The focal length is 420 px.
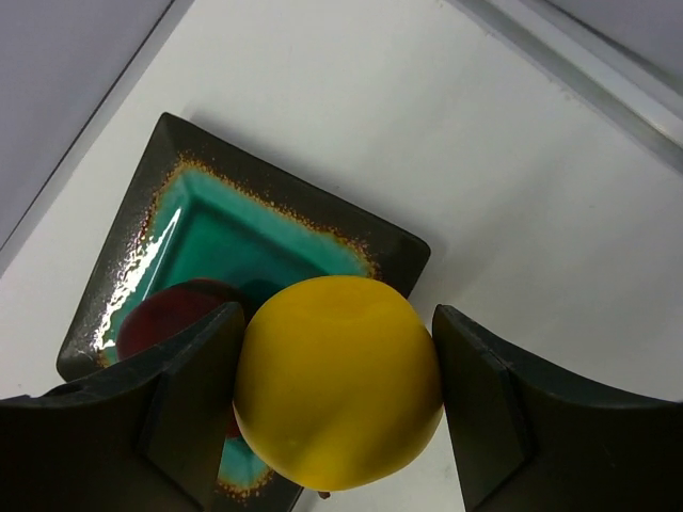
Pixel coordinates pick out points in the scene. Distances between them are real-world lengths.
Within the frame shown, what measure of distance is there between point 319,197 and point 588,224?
0.446 feet

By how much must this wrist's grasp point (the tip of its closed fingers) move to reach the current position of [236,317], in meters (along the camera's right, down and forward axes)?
(-0.032, -0.001, -0.015)

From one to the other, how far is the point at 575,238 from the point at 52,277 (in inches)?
15.10

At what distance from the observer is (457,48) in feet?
0.759

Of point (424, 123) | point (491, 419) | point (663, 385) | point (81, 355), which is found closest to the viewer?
point (491, 419)

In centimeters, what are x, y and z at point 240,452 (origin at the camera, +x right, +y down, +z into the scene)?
(-5.9, 12.0, 25.2)

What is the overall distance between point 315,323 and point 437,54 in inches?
7.29

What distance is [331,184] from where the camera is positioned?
253 millimetres

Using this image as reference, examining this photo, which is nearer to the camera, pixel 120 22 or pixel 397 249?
pixel 397 249

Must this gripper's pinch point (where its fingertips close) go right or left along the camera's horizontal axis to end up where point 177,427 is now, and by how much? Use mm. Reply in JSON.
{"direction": "left", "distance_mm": 34}

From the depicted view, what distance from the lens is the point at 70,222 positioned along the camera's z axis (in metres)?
0.344

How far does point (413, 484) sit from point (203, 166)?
0.226 meters

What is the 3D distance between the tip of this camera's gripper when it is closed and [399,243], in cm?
7.5

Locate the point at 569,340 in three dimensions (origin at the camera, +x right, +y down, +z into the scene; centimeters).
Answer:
(11.2, 4.2, 20.2)

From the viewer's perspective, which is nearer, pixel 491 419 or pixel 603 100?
pixel 491 419

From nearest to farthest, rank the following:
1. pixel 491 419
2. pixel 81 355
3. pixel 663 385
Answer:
pixel 491 419 → pixel 663 385 → pixel 81 355

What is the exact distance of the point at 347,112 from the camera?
253 mm

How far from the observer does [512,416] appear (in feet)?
0.251

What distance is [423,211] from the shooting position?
0.231m

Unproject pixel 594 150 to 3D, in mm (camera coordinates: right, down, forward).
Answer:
(126, -51, 204)

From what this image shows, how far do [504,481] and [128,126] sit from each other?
1.133 ft

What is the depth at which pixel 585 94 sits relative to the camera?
0.680 feet

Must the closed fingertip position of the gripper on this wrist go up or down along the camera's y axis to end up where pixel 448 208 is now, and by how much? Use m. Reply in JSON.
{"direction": "up", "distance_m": 0.045}

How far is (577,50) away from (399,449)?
0.695ft

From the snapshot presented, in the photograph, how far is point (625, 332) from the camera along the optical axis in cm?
19.4

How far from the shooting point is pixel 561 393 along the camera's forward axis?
70mm

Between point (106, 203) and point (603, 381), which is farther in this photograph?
point (106, 203)
